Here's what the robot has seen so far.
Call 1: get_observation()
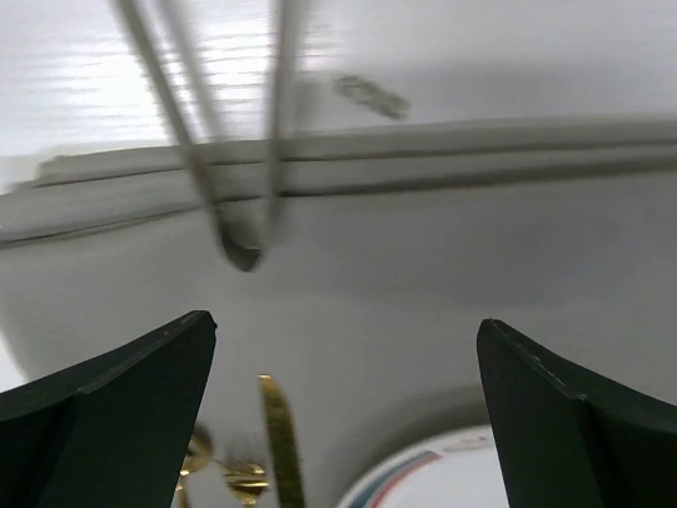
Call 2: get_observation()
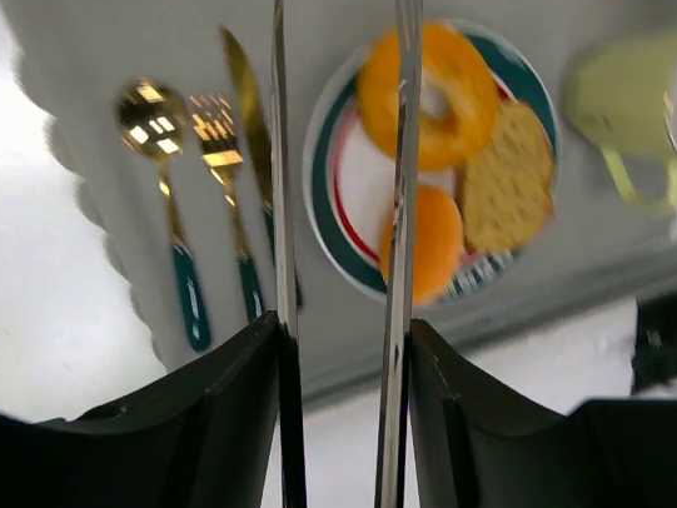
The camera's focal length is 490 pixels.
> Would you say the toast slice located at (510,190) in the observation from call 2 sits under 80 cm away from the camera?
Yes
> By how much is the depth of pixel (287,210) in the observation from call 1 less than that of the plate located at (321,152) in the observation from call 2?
12.0 cm
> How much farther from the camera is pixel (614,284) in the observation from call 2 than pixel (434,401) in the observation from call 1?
20.8 cm
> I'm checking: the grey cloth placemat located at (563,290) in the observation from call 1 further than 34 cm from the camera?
No
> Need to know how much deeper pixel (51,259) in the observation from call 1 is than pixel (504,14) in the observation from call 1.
Approx. 4.5 cm
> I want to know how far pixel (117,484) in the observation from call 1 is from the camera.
Approx. 9.6 cm
